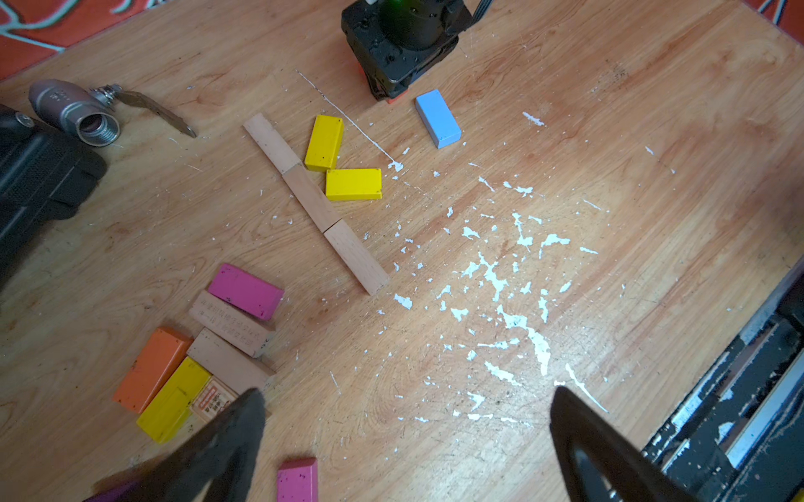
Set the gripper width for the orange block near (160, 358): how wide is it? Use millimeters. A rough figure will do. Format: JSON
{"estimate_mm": 32}
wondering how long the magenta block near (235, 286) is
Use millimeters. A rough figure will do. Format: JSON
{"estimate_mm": 64}
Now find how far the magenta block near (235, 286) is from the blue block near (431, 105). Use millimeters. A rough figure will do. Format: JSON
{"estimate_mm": 271}
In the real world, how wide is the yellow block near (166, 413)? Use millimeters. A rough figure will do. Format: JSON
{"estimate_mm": 32}
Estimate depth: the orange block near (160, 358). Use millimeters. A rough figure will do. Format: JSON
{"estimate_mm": 246}
